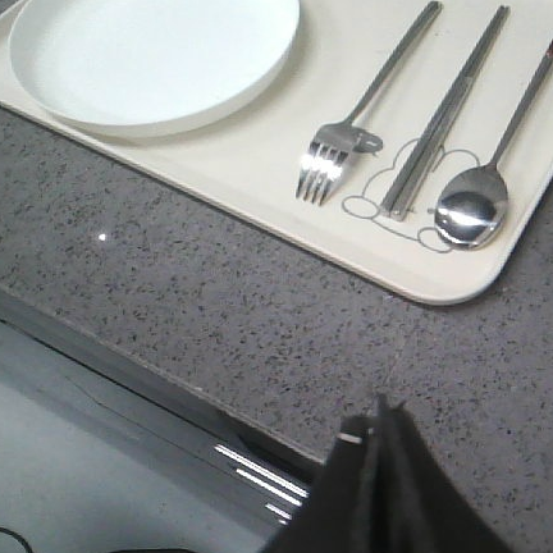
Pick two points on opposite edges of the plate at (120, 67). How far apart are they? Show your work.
True size ≈ 16.6 cm
Edges: (12, 67), (280, 67)
Size in the image = 280 - 12 = 268 px
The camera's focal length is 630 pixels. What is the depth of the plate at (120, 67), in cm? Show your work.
Depth = focal length · true size / size in the image = 630 · 16.6 / 268 = 39.0 cm
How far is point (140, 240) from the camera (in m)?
0.346
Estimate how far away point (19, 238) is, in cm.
35.0
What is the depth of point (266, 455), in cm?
32.6
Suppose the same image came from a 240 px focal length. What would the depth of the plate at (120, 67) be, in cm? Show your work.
Depth = focal length · true size / size in the image = 240 · 16.6 / 268 = 14.9 cm
